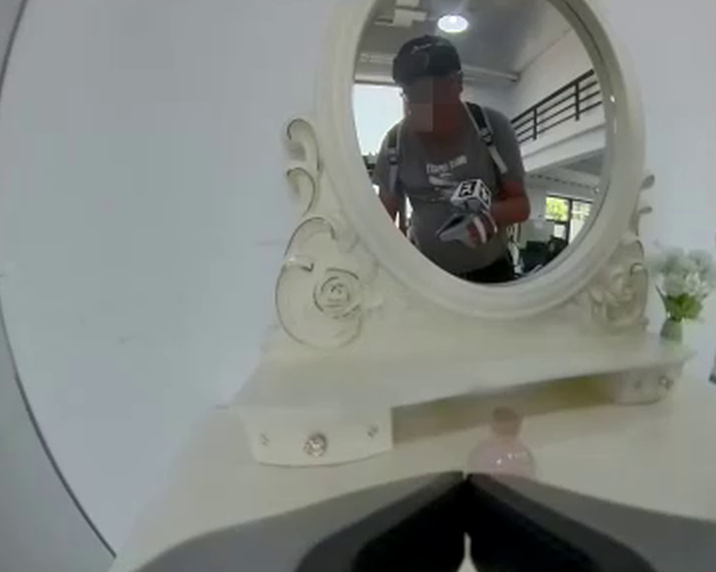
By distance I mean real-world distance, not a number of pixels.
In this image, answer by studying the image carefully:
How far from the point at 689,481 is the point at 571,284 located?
35.5 centimetres

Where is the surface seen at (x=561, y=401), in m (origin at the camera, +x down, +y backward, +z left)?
(0.195, -0.400, -0.333)

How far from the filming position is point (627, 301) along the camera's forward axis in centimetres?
41.9

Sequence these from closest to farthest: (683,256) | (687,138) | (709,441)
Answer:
1. (709,441)
2. (683,256)
3. (687,138)

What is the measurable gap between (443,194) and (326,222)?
0.612 feet

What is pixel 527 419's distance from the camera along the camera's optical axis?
371 mm

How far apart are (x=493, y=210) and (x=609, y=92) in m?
0.341

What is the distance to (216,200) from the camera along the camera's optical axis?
42.2 centimetres

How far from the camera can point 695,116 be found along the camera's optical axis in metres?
0.388

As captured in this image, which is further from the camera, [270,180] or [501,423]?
[270,180]

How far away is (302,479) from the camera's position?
1.050 ft

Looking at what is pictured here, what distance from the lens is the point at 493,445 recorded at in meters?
0.238

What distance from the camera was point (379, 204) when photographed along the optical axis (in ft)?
1.330

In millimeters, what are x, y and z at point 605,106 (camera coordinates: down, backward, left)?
(-361, -397, -425)

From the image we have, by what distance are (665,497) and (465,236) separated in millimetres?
463

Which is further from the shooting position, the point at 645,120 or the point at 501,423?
the point at 645,120

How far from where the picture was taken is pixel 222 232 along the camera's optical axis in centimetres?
42.8

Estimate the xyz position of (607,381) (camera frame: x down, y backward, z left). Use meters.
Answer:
(0.159, -0.372, -0.413)

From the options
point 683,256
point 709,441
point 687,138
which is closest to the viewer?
point 709,441

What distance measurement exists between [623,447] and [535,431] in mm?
131

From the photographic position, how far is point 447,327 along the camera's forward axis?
44.2cm

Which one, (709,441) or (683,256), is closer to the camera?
(709,441)

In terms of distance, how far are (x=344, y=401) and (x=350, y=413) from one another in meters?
0.017
